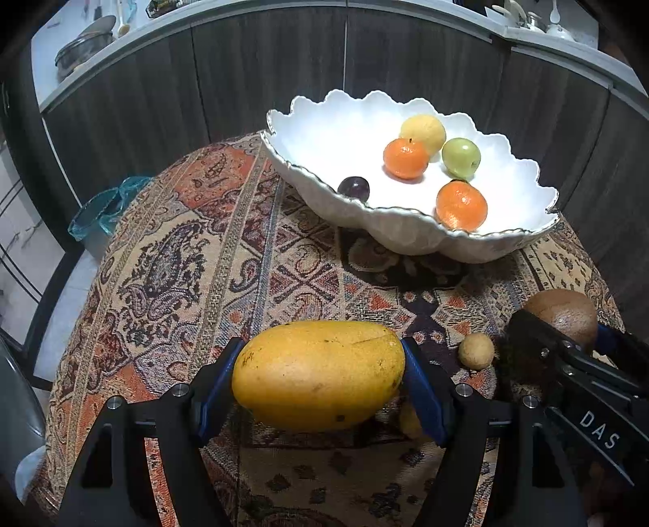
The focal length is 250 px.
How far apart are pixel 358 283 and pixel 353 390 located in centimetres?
9.0

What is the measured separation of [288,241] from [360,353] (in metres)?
0.117

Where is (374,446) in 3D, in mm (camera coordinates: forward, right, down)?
(102, 26, 86)

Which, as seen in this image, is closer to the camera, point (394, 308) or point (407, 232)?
point (407, 232)

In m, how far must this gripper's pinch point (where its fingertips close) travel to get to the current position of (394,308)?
0.053

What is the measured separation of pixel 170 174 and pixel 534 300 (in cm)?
37.7

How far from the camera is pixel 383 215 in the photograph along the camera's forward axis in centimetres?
11.5

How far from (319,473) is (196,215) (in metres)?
0.217

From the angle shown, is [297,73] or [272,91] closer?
[297,73]

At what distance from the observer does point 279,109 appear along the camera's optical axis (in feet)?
1.852

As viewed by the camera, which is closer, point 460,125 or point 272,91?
point 460,125

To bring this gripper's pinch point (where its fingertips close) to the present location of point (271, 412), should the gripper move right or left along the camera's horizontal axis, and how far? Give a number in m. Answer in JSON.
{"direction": "left", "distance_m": 0.018}

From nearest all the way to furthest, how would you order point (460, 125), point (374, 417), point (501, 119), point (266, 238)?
point (374, 417) < point (266, 238) < point (460, 125) < point (501, 119)

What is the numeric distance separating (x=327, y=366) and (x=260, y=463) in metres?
0.069

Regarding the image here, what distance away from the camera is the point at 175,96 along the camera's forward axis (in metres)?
0.490

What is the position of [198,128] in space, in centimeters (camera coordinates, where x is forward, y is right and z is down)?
(58.8, -37.2, -44.1)

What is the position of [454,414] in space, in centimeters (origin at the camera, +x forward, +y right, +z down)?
(6.2, 4.2, 4.4)

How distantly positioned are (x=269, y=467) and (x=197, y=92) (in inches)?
31.34

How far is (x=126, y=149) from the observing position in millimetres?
595

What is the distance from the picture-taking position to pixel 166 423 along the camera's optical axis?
0.053m

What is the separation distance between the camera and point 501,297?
157 millimetres

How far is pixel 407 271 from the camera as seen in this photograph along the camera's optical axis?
171 millimetres

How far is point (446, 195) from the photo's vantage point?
6.84 inches

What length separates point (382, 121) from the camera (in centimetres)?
27.8

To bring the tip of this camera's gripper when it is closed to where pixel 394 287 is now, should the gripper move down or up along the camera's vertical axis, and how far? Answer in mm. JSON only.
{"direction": "up", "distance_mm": 27}

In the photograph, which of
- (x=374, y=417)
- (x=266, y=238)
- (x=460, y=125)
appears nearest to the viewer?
(x=374, y=417)

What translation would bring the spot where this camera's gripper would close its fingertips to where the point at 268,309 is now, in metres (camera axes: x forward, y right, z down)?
(0.019, -0.033, -0.014)
